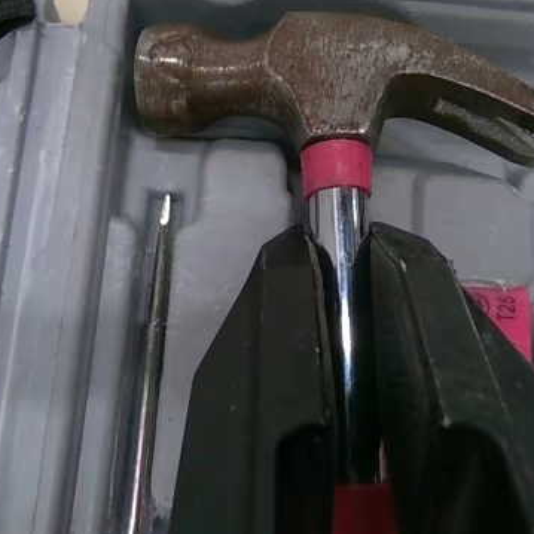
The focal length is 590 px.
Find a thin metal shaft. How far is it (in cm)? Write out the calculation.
Pixel: (338, 208)
Opposite edges: (336, 188), (351, 482)
Span in the image = sqrt((351 - 336)**2 + (482 - 188)**2) = 294 px
Physical span ~ 4.4 cm
Distance from the camera = focal length * physical span / span in the image = 590 * 4.4 / 294 = 8.8 cm
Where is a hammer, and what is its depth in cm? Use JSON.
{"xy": [327, 75], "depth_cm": 10.1}
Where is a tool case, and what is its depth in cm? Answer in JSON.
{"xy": [40, 171], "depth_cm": 10.3}
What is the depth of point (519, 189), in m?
0.116
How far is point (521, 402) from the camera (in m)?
0.061
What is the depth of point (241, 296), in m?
0.083
